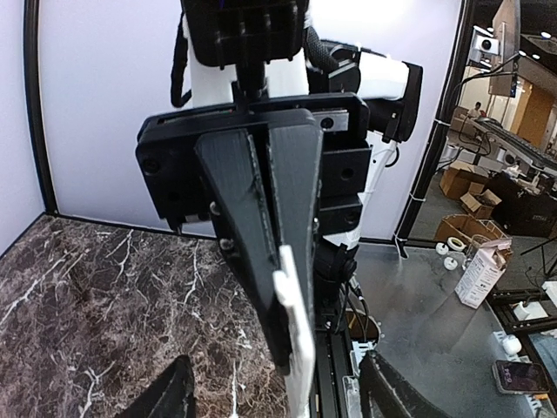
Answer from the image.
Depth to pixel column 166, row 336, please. 455 mm
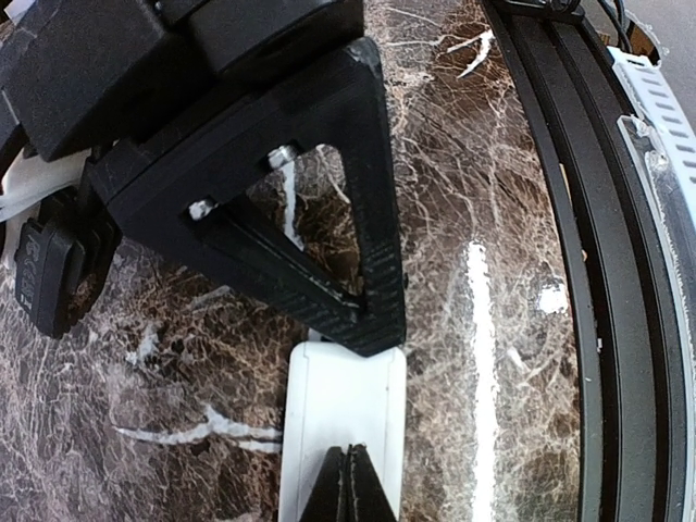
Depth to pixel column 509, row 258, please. 135 mm
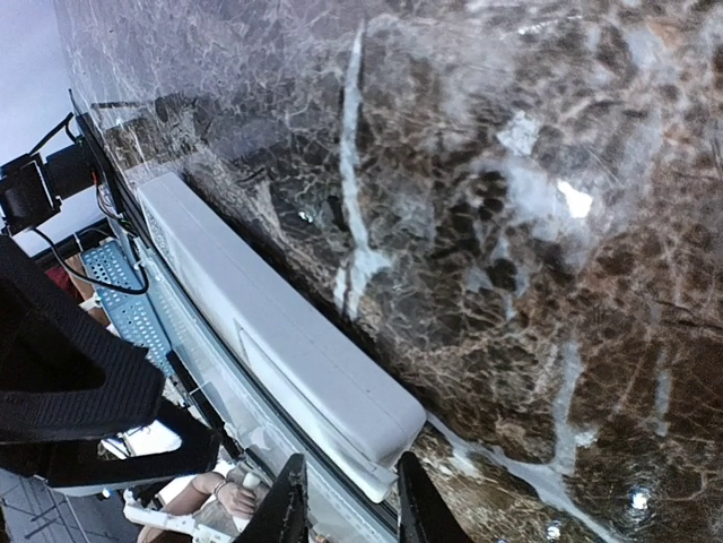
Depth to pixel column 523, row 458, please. 75 mm
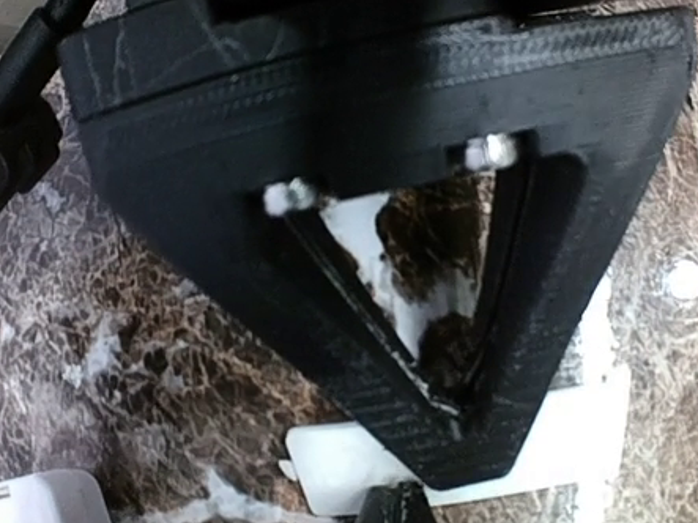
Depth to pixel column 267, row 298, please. 62 mm
